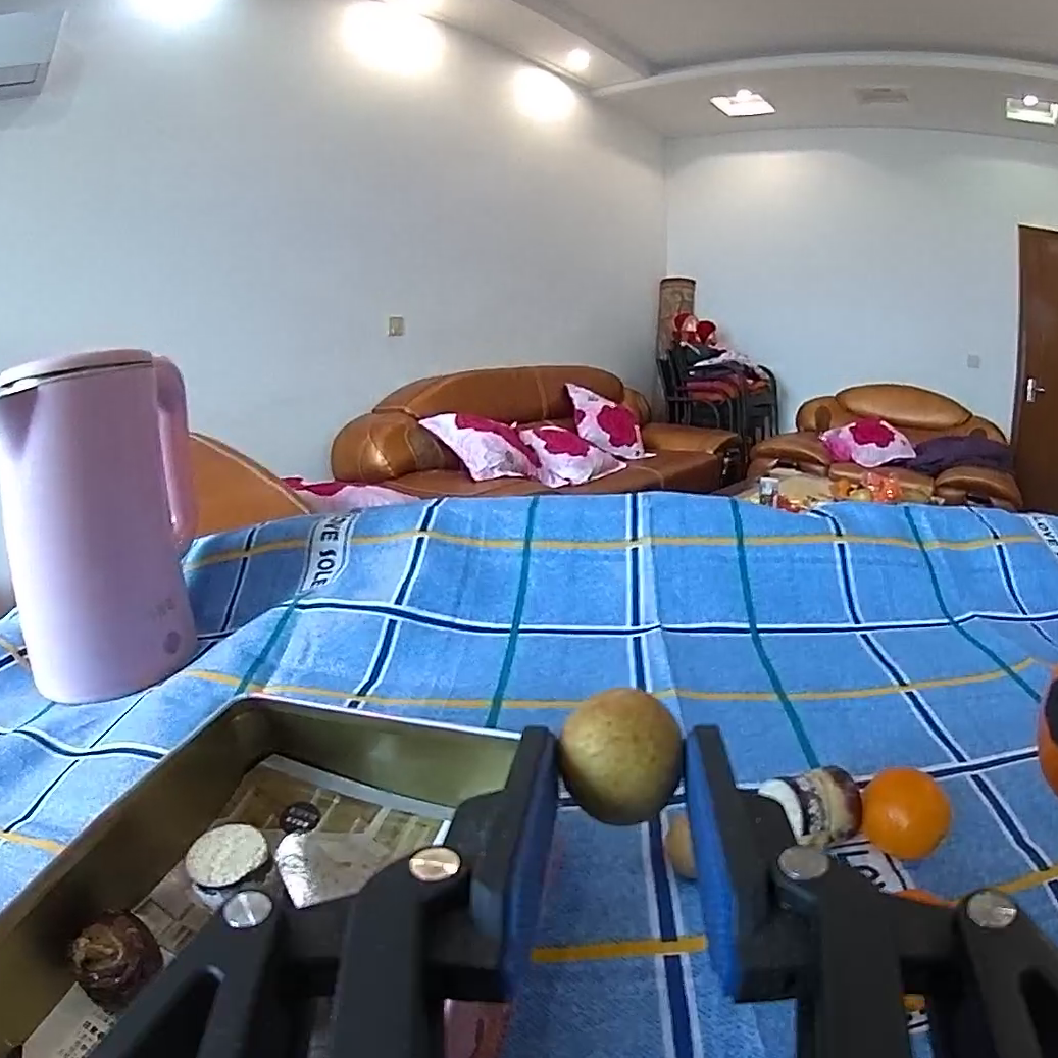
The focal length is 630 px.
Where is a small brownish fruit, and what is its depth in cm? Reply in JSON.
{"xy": [617, 744], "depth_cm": 11.3}
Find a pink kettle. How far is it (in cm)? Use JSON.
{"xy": [130, 614], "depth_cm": 30.6}
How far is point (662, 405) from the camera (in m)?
4.244
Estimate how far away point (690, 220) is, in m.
4.137
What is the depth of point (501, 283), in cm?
300.9
